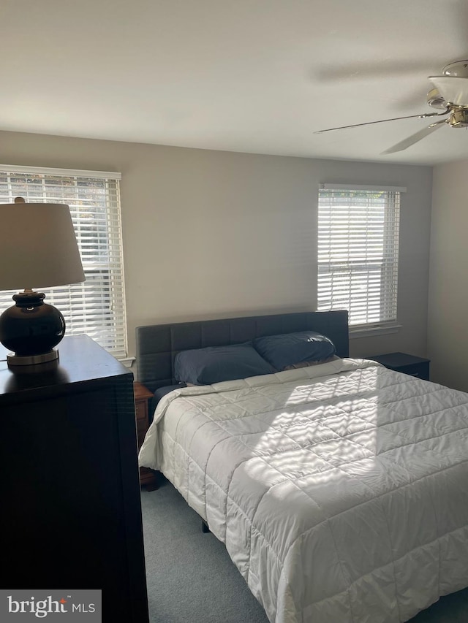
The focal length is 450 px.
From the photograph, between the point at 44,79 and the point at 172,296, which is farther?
the point at 172,296

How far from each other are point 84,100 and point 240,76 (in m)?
0.85

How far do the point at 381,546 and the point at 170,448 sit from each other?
1.42 m

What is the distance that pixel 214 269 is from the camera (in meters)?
3.71

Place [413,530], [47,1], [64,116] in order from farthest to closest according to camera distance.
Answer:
[64,116] > [413,530] > [47,1]

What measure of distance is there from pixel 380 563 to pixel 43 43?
92.4 inches

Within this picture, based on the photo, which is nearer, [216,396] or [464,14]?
[464,14]

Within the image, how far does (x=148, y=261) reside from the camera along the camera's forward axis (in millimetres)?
3447

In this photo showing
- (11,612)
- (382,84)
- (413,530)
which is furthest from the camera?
(382,84)

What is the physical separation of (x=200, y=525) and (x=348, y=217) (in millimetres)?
3014

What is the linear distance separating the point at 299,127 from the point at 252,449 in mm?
2066

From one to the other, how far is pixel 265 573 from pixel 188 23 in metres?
2.05

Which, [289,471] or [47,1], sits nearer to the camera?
[47,1]

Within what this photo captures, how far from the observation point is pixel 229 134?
3123 millimetres

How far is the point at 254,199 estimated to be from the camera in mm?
3824

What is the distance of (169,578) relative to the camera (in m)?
2.24

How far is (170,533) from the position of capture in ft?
8.52

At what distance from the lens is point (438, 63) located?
1.98 meters

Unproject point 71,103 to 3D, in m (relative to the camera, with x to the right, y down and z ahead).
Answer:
(-0.86, -1.10, 2.40)

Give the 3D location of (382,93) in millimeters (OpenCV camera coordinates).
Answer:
(773, -1132, 2352)

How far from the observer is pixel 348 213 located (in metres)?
4.32

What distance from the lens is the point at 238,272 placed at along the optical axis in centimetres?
382

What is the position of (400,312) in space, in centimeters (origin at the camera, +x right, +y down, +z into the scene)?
(175, 2, 476)
